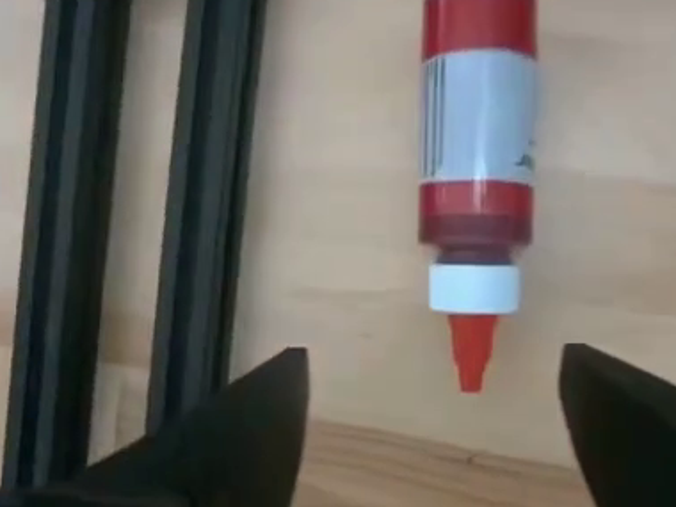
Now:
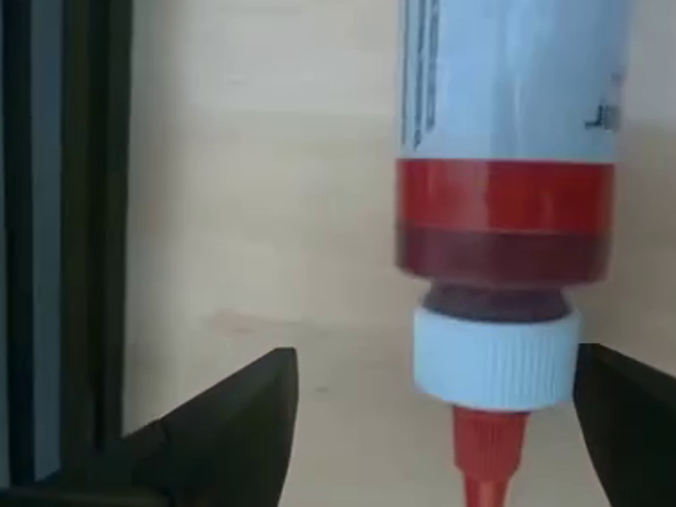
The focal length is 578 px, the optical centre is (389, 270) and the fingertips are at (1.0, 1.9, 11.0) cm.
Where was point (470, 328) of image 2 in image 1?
[461, 268]
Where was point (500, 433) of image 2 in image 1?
[479, 329]
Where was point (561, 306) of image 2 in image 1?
[508, 259]
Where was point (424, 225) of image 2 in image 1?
[435, 214]
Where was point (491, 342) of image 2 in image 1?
[473, 274]
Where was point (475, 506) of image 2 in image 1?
[465, 383]
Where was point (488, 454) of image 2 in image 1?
[472, 344]
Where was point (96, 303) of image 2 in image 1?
[225, 283]
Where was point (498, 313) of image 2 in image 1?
[476, 260]
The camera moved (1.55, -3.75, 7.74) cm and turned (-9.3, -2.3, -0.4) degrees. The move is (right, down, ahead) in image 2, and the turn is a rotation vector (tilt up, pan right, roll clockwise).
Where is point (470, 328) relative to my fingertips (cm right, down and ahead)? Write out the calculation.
Same point in image 1: (461, 268)
Lens distortion: small
Corrected for the turn = (461, 268) rotated by (9.3, 2.3, 0.4) degrees = (486, 174)
Disparity in y = 174 − 328 = -154 px
Pixels from centre = 174 − 270 = -96 px
Depth = (focal length × move down − pixels from centre × move ahead) ÷ disparity = (578 × (-3.75) − (-96) × 7.74) ÷ (-154) = (-2167.5 − (-743.04)) ÷ (-154) = -1424.46 ÷ (-154) = 9.2 cm
Right of the camera = (x − centre x) × depth ÷ focal length = (470 − 389) × 9.2 ÷ 578 = 1.3 cm
Down from the camera = (y − centre y) × depth ÷ focal length = (328 − 270) × 9.2 ÷ 578 = 0.9 cm
From the fingertips = (right, down, depth) − fingertips = (1.3, 0.9, 9.2) − (1.0, 1.9, 11.0) = (0.3, -1.0, -1.8) cm
Would the fingertips close on that exact spot? maybe
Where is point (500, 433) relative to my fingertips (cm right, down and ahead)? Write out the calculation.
Same point in image 1: (479, 329)
Lens distortion: small
Corrected for the turn = (479, 329) rotated by (9.3, 2.3, 0.4) degrees = (503, 236)
Disparity in y = 236 − 433 = -197 px
Pixels from centre = 236 − 270 = -34 px
Depth = (focal length × move down − pixels from centre × move ahead) ÷ disparity = (578 × (-3.75) − (-34) × 7.74) ÷ (-197) = (-2167.5 − (-263.16)) ÷ (-197) = -1904.34 ÷ (-197) = 9.7 cm
Right of the camera = (x − centre x) × depth ÷ focal length = (500 − 389) × 9.7 ÷ 578 = 1.9 cm
Down from the camera = (y − centre y) × depth ÷ focal length = (433 − 270) × 9.7 ÷ 578 = 2.7 cm
From the fingertips = (right, down, depth) − fingertips = (1.9, 2.7, 9.7) − (1.0, 1.9, 11.0) = (0.9, 0.8, -1.3) cm
Would the fingertips close on that exact spot? yes
